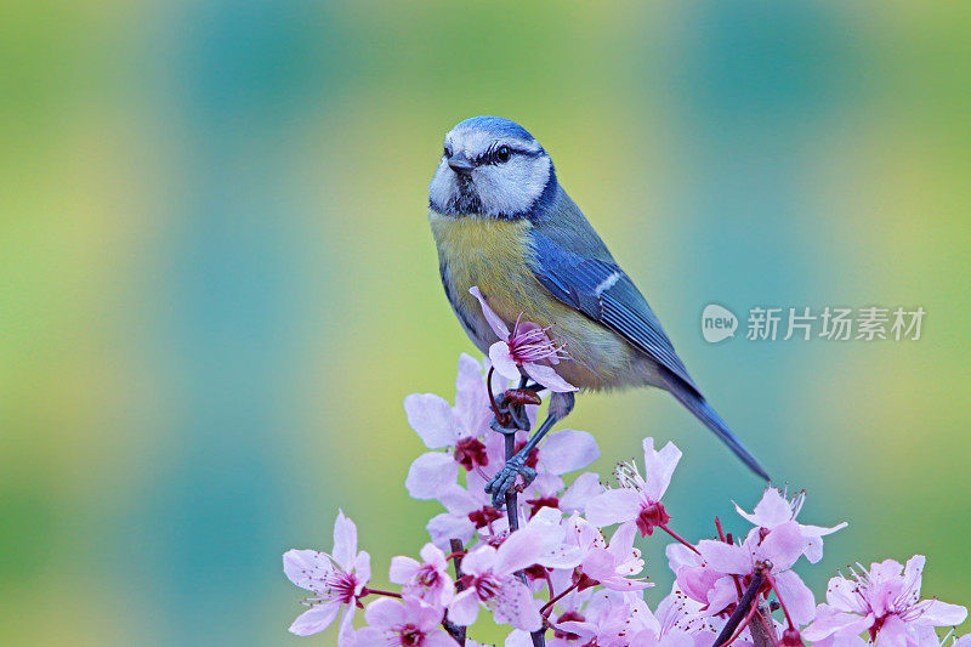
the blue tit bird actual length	110 millimetres
